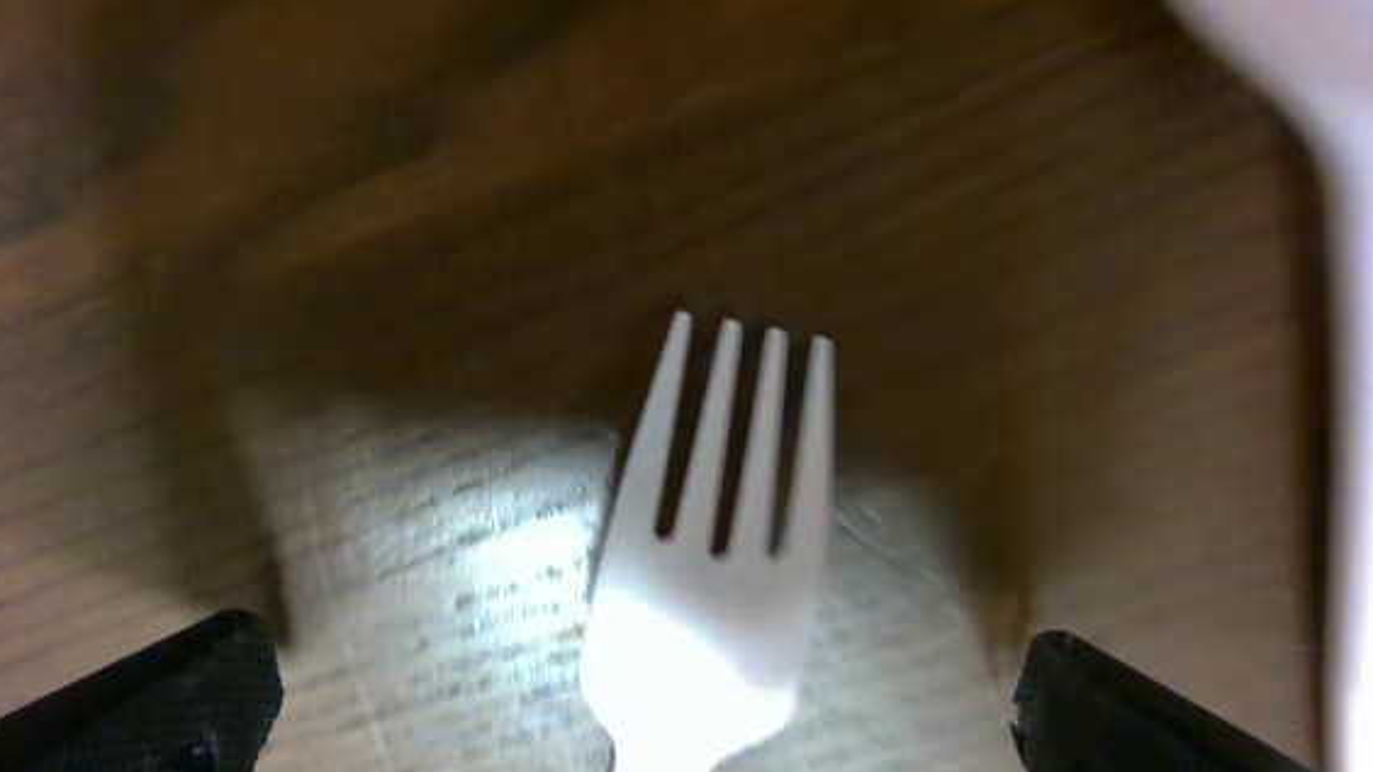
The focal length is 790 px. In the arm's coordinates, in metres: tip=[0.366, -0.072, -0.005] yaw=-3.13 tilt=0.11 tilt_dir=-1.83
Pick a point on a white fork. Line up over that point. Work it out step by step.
White fork: pixel (702, 614)
Going straight down, the gripper lands at: (637, 645)
Error right in the image ≈ 0.009 m
Error up in the image ≈ 0.004 m
Image right, in the arm's axes = (cos(yaw), sin(yaw)) = (cos(-3.13), sin(-3.13)) = (-1.000, -0.012)
Image up, in the arm's axes = (-sin(yaw), cos(yaw)) = (0.012, -1.000)
Move = error right * image right + error up * image up = 0.009 * (-1.000, -0.012) + 0.004 * (0.012, -1.000) = (-0.009, -0.004) m
New position = tip + move = (0.366, -0.072) + (-0.009, -0.004) = (0.357, -0.076) m
Distance to move = sqrt((-0.009)^2 + (-0.004)^2) = 0.010 m
Lined up before the move (within 0.02 m)? 0.010 < 0.02, so yes
